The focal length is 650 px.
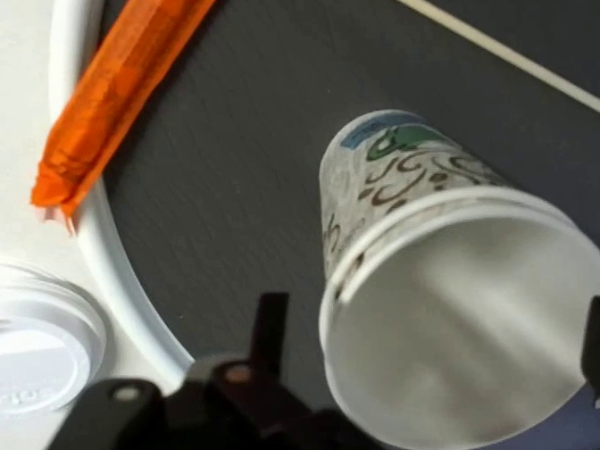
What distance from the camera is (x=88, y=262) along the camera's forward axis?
0.302 m

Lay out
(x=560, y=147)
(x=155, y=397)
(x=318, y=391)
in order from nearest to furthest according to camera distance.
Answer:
(x=155, y=397), (x=560, y=147), (x=318, y=391)

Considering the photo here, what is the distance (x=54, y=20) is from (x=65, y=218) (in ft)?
0.261

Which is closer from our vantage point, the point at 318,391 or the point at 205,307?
the point at 205,307

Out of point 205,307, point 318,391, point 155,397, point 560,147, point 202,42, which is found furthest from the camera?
point 318,391

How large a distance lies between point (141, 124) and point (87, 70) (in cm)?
3.3

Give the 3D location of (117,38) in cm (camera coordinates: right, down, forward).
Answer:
(-6.8, -6.9, 25.1)

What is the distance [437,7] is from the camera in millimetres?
267

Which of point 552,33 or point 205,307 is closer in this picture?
point 552,33

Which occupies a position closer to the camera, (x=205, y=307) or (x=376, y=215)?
(x=376, y=215)

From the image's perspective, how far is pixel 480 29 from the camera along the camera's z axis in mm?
273

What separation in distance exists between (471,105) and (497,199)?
4.84 inches

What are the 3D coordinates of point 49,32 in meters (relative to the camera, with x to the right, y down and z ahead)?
(-0.103, -0.079, 0.278)

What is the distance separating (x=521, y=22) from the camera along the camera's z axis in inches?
10.75

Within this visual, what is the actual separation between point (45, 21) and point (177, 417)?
216 mm

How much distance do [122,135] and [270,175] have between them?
0.066 meters

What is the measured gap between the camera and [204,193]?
0.978ft

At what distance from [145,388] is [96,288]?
240 mm

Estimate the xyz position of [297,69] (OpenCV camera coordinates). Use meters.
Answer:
(-0.001, -0.064, 0.275)

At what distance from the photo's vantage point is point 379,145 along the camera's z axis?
0.243m

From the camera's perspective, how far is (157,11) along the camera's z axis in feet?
0.807

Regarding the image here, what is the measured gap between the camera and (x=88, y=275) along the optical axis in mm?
337

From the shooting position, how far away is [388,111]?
0.286 metres
